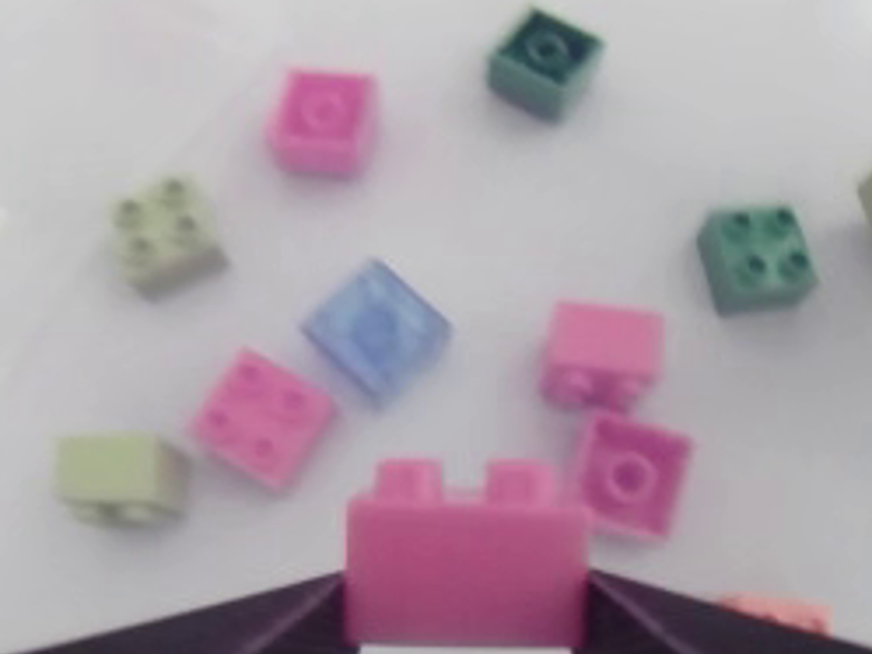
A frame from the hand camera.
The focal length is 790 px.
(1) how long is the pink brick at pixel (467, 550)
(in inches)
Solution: about 1.2 inches
